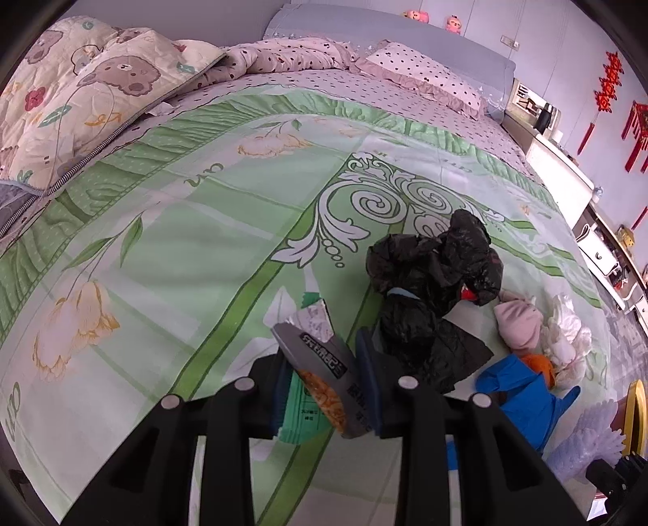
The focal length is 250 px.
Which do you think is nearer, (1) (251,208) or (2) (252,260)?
(2) (252,260)

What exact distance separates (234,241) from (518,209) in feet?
1.532

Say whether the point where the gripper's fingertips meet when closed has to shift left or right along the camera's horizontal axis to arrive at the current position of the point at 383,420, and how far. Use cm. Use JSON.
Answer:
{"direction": "right", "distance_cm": 1.9}

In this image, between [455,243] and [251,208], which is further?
[251,208]

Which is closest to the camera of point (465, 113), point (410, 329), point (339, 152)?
point (410, 329)

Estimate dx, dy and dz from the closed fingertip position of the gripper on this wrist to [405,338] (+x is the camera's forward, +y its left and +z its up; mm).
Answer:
(15, -51, -4)

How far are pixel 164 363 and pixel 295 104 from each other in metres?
0.589

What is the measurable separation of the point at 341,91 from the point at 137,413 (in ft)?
2.990

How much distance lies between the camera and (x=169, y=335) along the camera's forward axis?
0.475ft

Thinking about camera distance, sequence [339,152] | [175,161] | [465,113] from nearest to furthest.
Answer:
[175,161] → [339,152] → [465,113]

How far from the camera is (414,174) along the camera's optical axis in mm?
343

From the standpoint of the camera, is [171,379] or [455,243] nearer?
[171,379]

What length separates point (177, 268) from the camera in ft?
0.581

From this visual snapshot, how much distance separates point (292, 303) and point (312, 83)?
84.6 cm

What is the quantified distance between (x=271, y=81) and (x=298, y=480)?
3.039 feet

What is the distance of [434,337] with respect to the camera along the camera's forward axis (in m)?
0.151

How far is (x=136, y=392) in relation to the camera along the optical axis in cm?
11.4

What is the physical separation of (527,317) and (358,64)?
5.054ft

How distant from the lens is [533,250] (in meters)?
0.280

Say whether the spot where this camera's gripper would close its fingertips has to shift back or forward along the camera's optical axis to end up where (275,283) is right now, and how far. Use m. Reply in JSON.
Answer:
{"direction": "forward", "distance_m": 0.057}

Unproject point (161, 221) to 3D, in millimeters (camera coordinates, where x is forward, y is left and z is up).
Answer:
(203, 160, 53)

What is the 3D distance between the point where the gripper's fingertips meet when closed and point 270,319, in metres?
0.053

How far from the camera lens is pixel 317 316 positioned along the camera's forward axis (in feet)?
0.381

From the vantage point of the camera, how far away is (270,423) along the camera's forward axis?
0.067m

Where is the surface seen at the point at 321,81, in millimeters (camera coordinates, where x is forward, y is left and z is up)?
(722, 8, 728)

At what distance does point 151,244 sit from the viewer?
0.607 ft

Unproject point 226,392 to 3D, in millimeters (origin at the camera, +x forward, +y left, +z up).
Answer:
(72, 33, -39)
